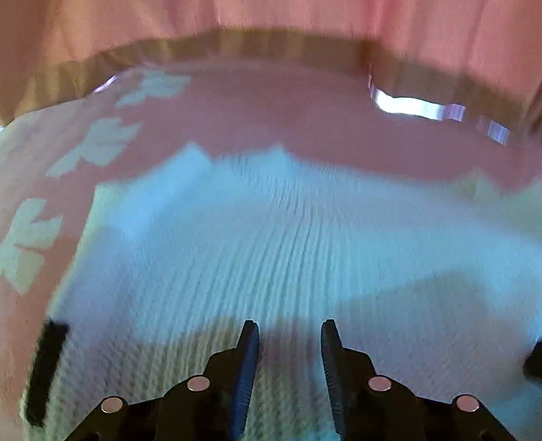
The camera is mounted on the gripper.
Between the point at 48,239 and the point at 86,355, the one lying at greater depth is the point at 48,239.
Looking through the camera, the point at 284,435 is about 9.6 cm away.
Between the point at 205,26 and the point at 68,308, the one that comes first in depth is the point at 68,308.
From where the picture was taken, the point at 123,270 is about 14.8 cm away.
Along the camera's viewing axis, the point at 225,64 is 39.7 cm out.
